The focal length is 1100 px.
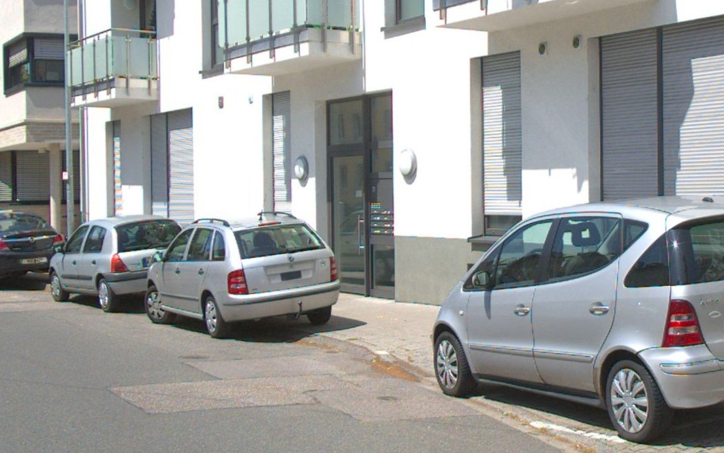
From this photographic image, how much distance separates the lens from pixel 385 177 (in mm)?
17399

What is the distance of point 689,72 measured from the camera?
11.9m

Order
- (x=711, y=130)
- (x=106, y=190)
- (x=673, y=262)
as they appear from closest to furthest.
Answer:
(x=673, y=262)
(x=711, y=130)
(x=106, y=190)

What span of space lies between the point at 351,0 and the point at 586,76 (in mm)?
5260

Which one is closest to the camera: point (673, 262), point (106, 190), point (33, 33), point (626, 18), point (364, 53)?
point (673, 262)

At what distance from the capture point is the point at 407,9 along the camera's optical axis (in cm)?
1696

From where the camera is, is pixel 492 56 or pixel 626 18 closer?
pixel 626 18

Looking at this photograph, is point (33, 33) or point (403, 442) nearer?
point (403, 442)

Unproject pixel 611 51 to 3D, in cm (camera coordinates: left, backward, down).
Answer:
(-298, -1293, -199)

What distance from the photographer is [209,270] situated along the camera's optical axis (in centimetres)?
1418

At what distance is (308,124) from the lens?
747 inches

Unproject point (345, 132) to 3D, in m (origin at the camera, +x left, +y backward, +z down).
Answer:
(0.28, -19.27, -1.55)

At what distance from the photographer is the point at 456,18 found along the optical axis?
44.8 feet

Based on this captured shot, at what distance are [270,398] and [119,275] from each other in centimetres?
904

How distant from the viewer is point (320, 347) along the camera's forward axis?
43.5ft

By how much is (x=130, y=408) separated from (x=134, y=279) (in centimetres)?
913

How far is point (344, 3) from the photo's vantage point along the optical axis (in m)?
17.1

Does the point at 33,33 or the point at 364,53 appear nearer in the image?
the point at 364,53

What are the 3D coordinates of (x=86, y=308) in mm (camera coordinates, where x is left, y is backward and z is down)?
(4586, -18947, 1307)

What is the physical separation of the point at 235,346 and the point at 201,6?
1097 centimetres

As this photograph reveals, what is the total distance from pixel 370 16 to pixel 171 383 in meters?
8.35

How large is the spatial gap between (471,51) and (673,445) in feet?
28.3

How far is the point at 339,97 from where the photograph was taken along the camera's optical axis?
1826 centimetres
